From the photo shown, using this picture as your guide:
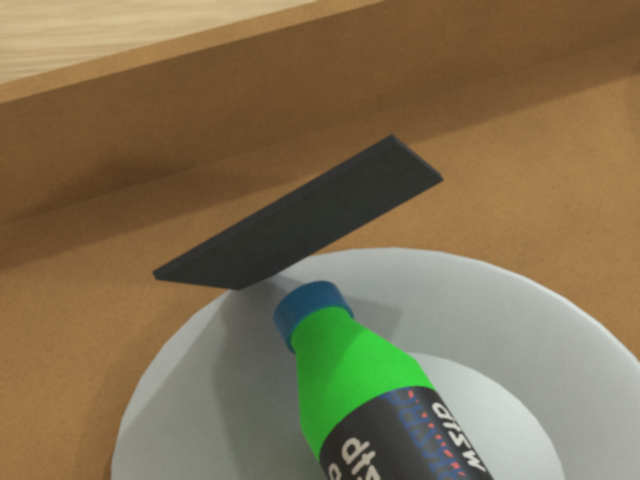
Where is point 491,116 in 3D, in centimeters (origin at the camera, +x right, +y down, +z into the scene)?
(8.9, -6.4, 61.9)

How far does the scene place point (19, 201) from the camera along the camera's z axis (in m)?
0.552

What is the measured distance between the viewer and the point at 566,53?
65.1cm

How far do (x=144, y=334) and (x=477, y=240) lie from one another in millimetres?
161

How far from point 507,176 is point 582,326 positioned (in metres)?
0.107

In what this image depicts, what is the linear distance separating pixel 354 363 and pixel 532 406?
0.098 m

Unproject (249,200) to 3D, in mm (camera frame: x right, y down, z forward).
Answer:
(-34, -19, 573)

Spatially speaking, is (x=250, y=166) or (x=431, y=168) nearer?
(x=431, y=168)

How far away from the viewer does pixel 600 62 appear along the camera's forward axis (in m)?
0.650

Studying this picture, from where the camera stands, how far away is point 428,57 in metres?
0.604

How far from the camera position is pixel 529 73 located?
2.107 feet

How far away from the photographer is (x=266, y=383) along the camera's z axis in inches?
19.52

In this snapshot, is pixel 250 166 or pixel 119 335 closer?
pixel 119 335

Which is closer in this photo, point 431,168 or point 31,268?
point 431,168

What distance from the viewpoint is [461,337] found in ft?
1.683

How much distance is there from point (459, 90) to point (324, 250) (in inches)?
5.30

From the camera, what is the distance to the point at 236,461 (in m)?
0.473
